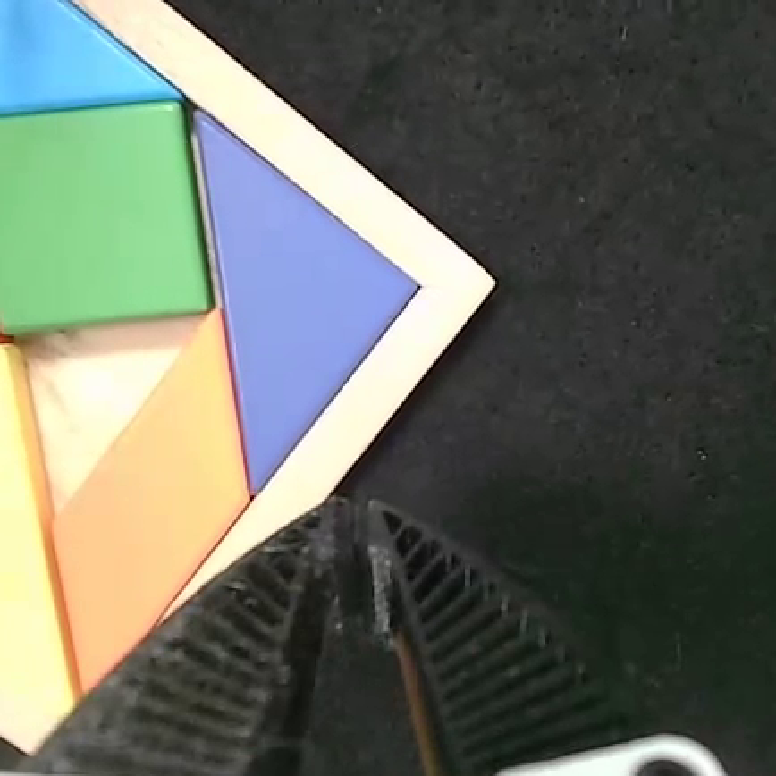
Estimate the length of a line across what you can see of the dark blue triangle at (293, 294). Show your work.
Physical size ~ 3.4 cm
Edge pixels: (223, 305), (409, 277)
Apparent size = sqrt((409 - 223)**2 + (305 - 277)**2) = 188 px
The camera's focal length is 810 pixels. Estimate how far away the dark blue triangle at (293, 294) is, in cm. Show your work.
Distance from the camera = focal length * physical size / apparent size = 810 * 3.4 / 188 = 14.6 cm
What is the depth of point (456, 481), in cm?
15.6
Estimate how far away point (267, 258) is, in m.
0.146
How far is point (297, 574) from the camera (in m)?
0.113
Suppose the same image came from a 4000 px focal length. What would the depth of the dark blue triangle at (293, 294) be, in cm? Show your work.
Distance from the camera = focal length * physical size / apparent size = 4000 * 3.4 / 188 = 72.3 cm
